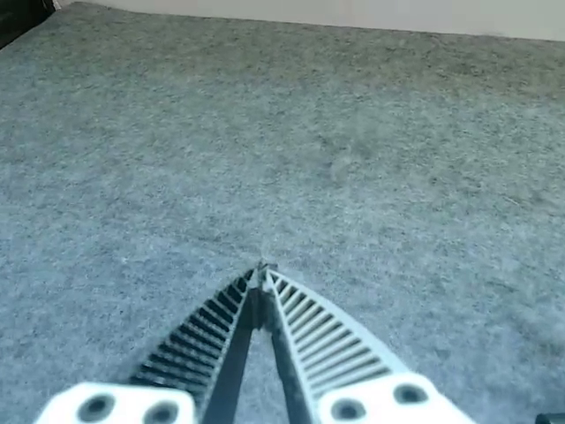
- the surface at [270, 84] to the surface at [227, 383] straight line: 0.32 meters
- excess range of the surface at [290, 40] relative to the surface at [227, 383]: 0.33 meters
- distance the surface at [190, 108] to the surface at [146, 111]: 0.04 meters
- camera-to-surface at [467, 278] distance: 0.23 meters
- lens-to-surface at [190, 108] distance: 0.36 meters
- the surface at [526, 39] depth estimate: 0.39 meters
- the surface at [146, 111] camera depth: 0.36 meters
